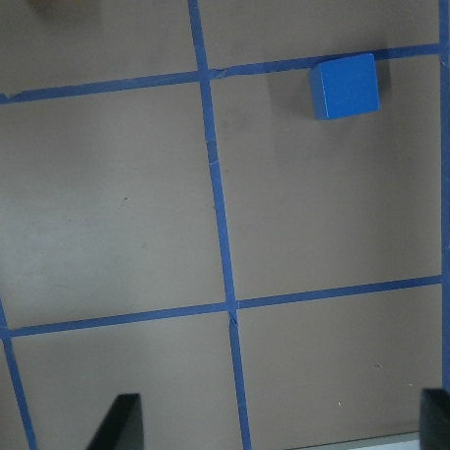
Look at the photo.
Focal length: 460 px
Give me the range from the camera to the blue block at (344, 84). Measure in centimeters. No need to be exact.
Looks like 40 cm.
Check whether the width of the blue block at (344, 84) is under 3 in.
Yes.
